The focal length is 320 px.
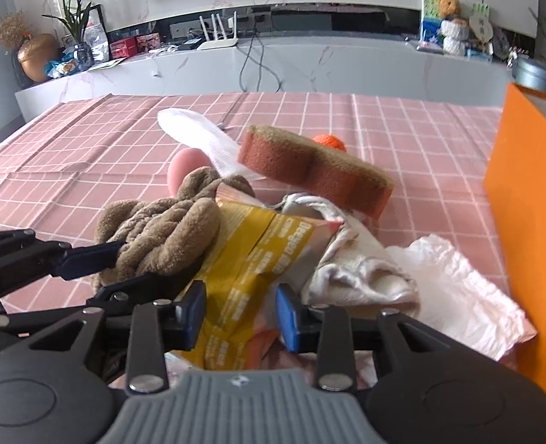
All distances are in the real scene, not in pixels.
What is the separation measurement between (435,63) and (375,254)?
1.441 meters

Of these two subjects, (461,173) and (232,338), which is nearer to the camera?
(232,338)

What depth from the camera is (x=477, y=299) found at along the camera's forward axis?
166 mm

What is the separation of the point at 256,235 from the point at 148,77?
168.7cm

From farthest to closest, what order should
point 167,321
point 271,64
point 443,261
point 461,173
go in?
point 271,64, point 461,173, point 443,261, point 167,321

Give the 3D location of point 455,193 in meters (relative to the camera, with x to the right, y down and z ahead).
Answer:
(0.187, -0.028, 0.288)

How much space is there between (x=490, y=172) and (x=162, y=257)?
1.025 ft

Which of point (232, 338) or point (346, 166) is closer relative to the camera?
point (232, 338)

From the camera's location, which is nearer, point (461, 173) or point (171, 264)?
point (171, 264)

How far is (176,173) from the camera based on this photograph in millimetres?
281

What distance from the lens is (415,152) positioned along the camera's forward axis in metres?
0.349

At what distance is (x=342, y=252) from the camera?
0.171 m

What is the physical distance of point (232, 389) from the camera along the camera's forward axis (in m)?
0.056

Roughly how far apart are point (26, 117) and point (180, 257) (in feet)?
8.507

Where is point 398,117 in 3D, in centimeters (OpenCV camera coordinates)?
(18.4, -14.9, 42.3)

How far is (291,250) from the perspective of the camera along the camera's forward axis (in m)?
0.172

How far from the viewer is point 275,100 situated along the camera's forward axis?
0.497 meters

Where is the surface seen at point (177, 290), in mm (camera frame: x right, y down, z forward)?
(-53, 39, 173)

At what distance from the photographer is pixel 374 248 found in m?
0.180

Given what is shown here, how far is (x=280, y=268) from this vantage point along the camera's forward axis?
0.547 feet

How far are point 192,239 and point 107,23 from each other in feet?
6.941

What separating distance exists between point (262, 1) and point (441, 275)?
1684 mm

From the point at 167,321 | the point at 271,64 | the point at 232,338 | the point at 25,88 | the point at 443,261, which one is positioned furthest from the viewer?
the point at 25,88
